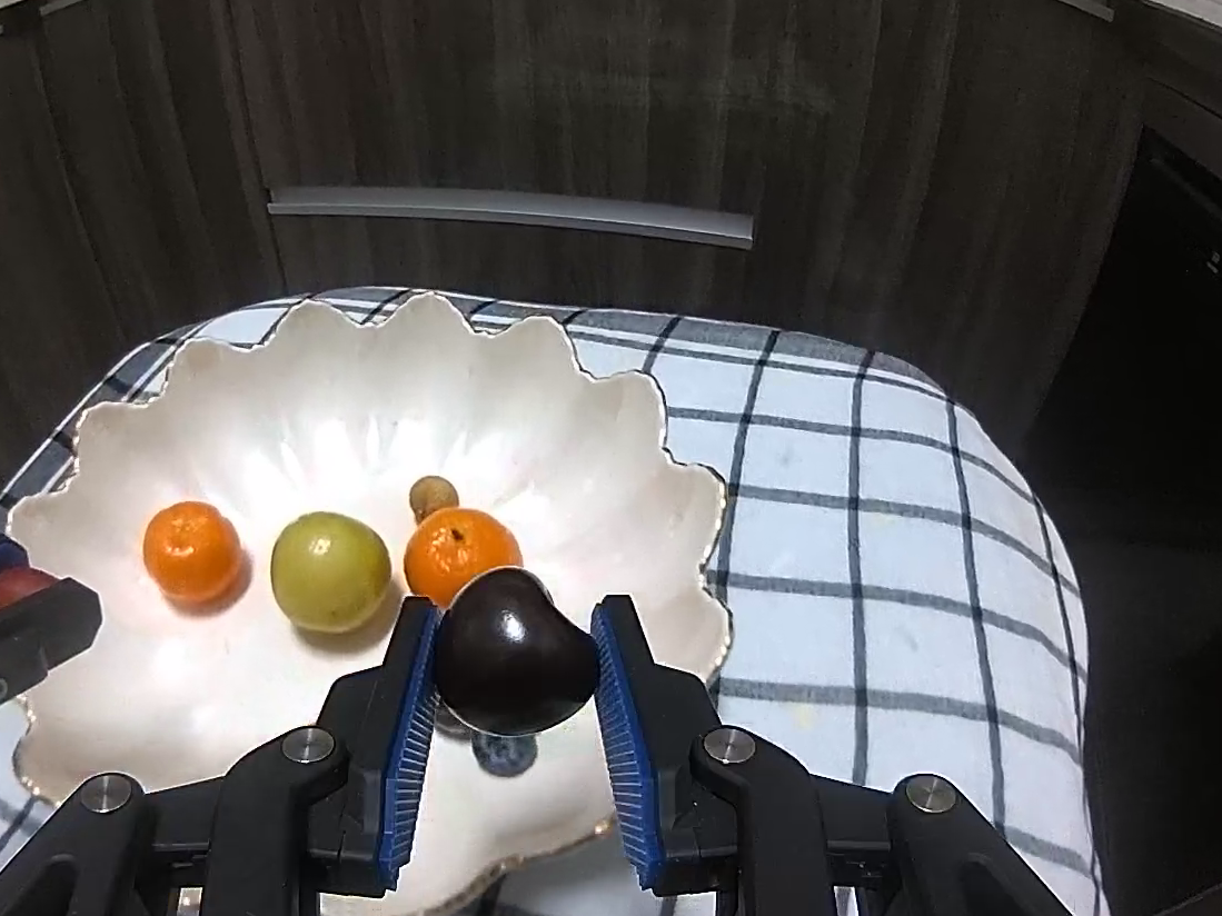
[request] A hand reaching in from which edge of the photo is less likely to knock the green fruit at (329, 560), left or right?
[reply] right
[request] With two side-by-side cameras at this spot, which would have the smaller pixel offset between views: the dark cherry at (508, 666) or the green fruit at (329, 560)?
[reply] the green fruit
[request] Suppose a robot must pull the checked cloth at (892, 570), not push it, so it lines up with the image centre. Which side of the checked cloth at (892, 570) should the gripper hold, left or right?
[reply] left
